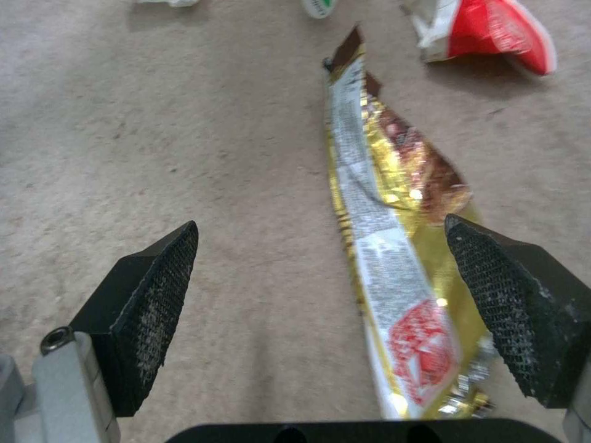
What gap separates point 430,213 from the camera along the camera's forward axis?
185 mm

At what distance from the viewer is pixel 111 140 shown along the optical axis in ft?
0.79

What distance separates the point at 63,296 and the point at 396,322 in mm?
203

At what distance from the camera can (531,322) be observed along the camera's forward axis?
0.265 feet

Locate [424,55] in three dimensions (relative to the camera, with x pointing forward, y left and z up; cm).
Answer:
(26.1, -11.0, 10.8)

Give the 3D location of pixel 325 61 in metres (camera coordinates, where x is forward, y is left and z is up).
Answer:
(0.267, -0.025, 0.106)

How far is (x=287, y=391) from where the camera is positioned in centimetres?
15.8

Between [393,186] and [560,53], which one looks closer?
[393,186]

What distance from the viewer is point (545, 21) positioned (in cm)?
27.5

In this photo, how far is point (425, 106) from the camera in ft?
0.79

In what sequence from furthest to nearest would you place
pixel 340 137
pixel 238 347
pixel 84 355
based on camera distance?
pixel 340 137
pixel 238 347
pixel 84 355

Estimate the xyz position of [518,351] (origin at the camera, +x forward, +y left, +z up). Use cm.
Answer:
(8.6, -6.4, -2.9)

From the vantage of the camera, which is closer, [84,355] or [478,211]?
[84,355]

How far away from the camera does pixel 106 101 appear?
0.864 feet

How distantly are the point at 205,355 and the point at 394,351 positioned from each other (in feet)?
0.34

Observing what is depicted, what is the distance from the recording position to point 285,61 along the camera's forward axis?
0.910 ft

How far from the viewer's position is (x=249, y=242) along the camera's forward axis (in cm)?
19.8

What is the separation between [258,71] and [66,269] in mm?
188

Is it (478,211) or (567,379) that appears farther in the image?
(478,211)

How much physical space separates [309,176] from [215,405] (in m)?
0.13

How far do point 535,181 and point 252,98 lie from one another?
0.719 ft

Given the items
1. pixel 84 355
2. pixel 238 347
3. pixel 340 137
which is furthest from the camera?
pixel 340 137

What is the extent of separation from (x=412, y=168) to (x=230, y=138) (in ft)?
0.45
